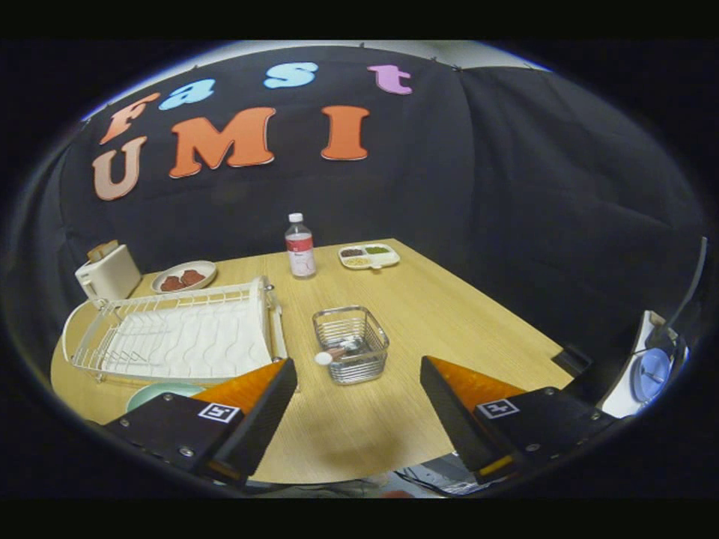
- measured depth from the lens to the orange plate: Not visible.
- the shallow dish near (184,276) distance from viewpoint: 530 mm.
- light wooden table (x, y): (433,329)
